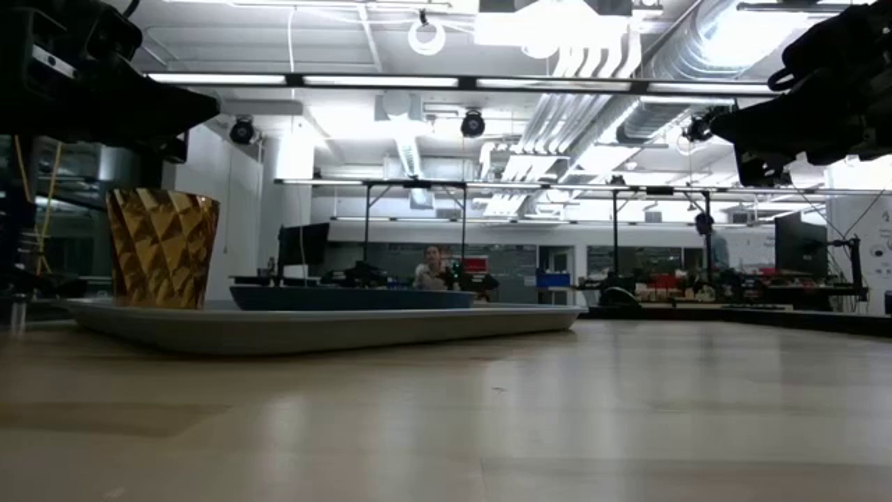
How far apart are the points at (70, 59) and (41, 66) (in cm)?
5.7
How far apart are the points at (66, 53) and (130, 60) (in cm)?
7.0
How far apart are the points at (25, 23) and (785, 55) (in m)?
0.573
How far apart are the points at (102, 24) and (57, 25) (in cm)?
7.1
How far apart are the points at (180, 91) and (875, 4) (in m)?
0.538
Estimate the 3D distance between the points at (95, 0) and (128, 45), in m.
0.044
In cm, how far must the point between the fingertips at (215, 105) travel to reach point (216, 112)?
0.6
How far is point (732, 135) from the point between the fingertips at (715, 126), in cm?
1.5
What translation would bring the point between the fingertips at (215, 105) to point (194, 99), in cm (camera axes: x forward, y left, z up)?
-0.8, 1.3, 0.2
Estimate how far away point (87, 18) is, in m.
0.356
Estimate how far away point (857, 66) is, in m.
0.345
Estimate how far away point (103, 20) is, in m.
0.369
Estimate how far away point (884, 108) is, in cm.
34.0
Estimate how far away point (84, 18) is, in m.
0.356
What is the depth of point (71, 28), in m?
0.355
